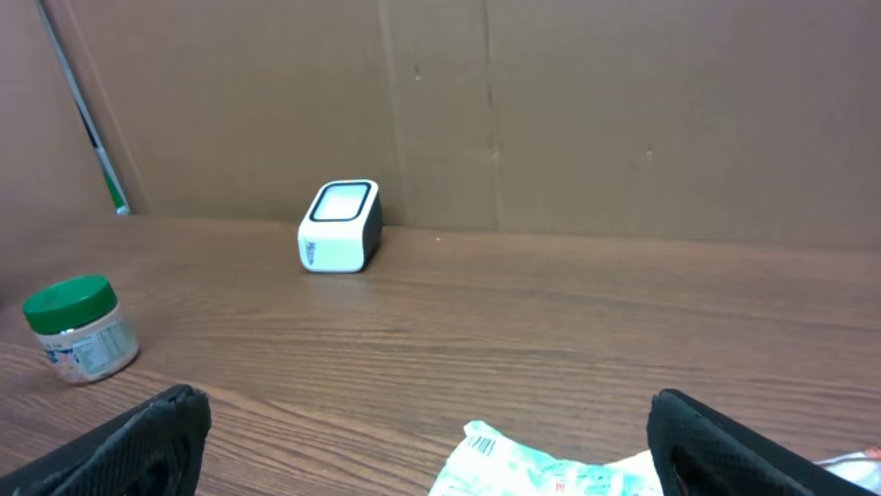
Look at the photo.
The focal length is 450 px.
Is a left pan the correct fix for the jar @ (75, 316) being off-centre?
Yes
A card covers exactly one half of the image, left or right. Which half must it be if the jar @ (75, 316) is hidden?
Left
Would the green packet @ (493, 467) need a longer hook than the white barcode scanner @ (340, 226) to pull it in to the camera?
No
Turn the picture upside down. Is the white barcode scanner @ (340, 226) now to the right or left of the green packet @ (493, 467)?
Right
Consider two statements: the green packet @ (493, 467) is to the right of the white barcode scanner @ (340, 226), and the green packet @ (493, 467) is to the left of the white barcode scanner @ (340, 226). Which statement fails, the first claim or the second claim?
The second claim
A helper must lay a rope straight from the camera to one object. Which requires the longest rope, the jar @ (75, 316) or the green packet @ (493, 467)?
The jar
